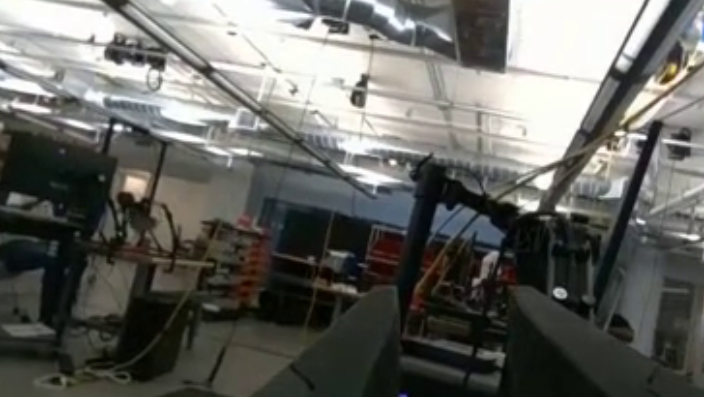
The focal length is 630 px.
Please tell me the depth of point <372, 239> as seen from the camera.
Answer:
approx. 5.37m
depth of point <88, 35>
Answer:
approx. 5.20m
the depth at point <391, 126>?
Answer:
approx. 5.50m
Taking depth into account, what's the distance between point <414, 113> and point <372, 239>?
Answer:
approx. 1.16m
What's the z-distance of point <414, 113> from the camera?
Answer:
approx. 5.47m
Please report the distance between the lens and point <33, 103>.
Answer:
approx. 5.48m
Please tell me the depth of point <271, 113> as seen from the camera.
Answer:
approx. 5.45m
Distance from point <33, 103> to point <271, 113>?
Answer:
approx. 2.00m
